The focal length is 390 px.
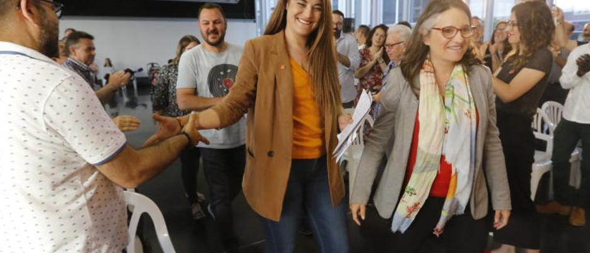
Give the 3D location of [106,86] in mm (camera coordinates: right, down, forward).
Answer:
(-1235, -261, 2663)

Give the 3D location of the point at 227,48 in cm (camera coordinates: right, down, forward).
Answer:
(-45, -53, 271)

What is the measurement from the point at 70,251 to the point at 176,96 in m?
2.01

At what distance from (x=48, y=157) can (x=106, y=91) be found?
1.87m

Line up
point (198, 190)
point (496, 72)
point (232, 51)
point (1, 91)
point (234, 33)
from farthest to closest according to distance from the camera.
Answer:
point (234, 33) → point (198, 190) → point (232, 51) → point (496, 72) → point (1, 91)

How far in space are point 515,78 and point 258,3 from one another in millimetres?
13535

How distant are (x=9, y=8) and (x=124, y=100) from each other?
1118 cm

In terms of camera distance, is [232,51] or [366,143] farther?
[232,51]

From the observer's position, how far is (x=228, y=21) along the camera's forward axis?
46.1 ft

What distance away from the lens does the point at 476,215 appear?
61.5 inches

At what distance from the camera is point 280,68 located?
158cm

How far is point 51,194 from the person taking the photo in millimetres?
968

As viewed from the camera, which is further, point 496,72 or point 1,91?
point 496,72

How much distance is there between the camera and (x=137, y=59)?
48.1 feet

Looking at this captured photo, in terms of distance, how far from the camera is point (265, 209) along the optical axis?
1.63 meters

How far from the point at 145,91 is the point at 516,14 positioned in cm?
1351

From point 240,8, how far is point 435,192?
14.0 metres

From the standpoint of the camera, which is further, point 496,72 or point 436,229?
point 496,72

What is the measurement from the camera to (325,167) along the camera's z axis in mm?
1728

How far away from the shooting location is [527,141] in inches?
80.5

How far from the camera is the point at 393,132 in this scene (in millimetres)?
1626

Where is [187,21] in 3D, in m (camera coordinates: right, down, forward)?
(-4.01, -3.94, 15.18)

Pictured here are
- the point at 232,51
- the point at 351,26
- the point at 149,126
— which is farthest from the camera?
the point at 149,126
